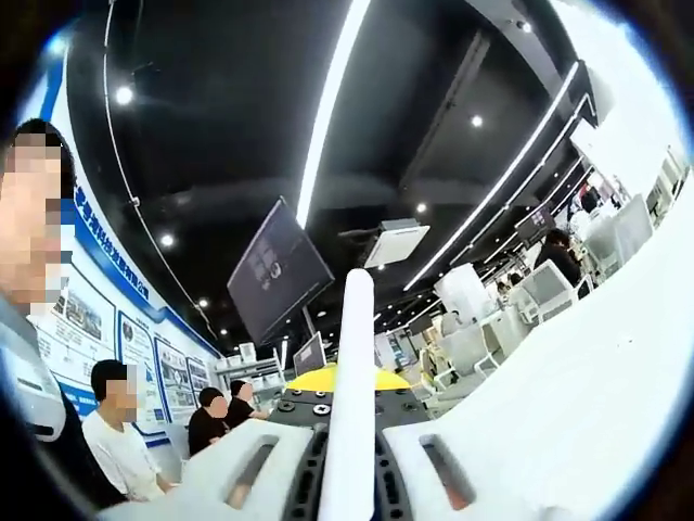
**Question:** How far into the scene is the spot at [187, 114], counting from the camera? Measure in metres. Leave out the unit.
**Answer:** 1.33

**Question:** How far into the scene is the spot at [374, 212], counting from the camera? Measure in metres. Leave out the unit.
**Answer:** 3.28

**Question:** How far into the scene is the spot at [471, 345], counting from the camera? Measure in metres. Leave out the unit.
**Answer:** 1.96

